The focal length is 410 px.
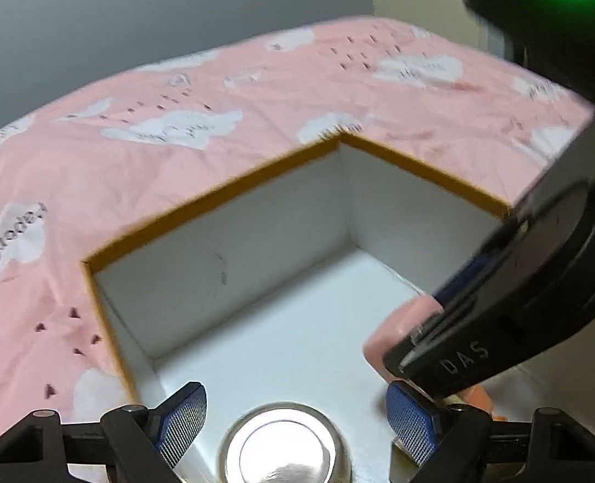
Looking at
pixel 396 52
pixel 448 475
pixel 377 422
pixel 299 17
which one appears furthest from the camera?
pixel 299 17

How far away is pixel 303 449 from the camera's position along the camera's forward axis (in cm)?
20.3

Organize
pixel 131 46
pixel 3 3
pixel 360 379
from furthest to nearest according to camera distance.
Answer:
pixel 131 46
pixel 3 3
pixel 360 379

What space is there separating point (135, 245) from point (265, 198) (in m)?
0.101

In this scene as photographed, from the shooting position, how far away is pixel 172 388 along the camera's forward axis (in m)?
0.274

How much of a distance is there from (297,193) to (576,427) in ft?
0.875

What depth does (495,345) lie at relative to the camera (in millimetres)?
93

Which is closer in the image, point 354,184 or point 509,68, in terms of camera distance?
point 354,184

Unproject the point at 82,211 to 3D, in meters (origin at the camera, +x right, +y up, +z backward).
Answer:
(-0.254, 0.041, -0.440)

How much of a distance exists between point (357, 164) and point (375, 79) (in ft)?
1.917

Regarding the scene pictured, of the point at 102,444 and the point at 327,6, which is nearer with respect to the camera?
the point at 102,444

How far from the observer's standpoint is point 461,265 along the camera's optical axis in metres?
0.268

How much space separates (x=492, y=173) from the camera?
0.344m

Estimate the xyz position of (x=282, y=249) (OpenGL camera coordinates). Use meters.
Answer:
(-0.012, -0.007, -0.330)

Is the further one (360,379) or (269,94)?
(269,94)

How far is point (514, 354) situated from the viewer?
3.54 inches

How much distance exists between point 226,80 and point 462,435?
92.7cm

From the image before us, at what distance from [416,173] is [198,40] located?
1996 millimetres

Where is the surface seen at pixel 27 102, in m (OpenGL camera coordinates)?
(-1.239, 0.693, -1.526)

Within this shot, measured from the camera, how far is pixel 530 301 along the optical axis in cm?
8.2

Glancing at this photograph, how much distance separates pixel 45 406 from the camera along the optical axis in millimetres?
238

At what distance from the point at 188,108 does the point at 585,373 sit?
736mm

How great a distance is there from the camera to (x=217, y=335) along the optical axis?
309 mm
